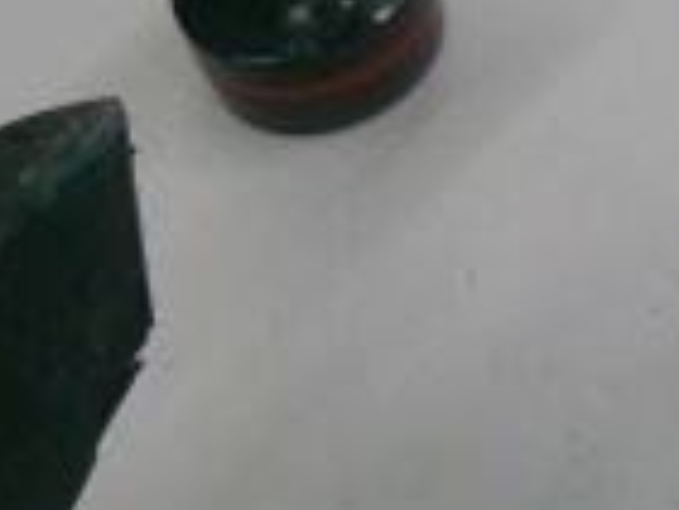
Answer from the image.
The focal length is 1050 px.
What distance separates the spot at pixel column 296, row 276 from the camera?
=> 0.199 m
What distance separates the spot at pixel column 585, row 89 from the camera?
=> 0.203 m
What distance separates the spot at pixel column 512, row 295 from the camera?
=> 0.184 m
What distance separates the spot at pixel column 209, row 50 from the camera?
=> 0.205 m
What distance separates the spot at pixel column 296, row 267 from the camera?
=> 0.200 m
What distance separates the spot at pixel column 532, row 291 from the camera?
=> 0.183 m
